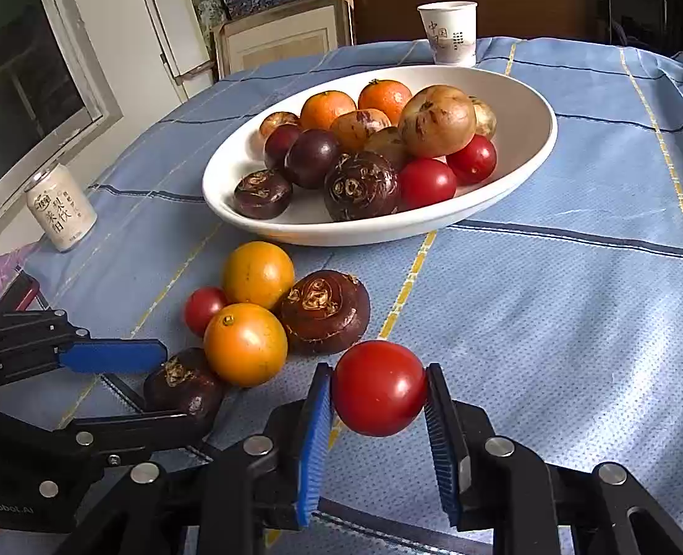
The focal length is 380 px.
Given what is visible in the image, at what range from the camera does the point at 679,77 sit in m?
0.286

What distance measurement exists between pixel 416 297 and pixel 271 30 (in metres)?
1.478

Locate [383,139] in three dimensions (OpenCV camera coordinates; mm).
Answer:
(25, -85, 223)

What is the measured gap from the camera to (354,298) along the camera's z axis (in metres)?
0.169

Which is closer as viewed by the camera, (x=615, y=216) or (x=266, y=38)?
(x=615, y=216)

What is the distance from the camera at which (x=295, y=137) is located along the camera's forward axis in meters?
0.258

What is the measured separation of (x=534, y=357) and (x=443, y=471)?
8.7 centimetres

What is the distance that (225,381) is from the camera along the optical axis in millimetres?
166

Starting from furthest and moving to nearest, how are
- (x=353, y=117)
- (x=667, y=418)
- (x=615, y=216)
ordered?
(x=353, y=117), (x=615, y=216), (x=667, y=418)

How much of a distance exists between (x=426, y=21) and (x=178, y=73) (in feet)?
4.498

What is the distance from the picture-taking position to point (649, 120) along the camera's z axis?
241mm

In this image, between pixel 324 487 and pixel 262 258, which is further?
pixel 262 258

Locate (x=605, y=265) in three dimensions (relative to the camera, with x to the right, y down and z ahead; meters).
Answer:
(0.135, -0.006, 0.162)

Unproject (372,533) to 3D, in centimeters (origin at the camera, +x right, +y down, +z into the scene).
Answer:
(0.9, 9.1, 11.3)

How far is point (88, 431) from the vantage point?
0.111 m

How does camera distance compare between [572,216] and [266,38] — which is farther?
[266,38]

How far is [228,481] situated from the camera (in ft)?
0.225

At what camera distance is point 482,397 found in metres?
0.140

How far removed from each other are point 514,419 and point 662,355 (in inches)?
3.00

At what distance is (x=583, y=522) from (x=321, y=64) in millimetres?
645

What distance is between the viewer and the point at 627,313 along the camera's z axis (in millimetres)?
139

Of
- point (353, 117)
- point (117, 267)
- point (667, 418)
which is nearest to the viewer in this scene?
point (667, 418)

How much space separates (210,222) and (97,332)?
12.3cm
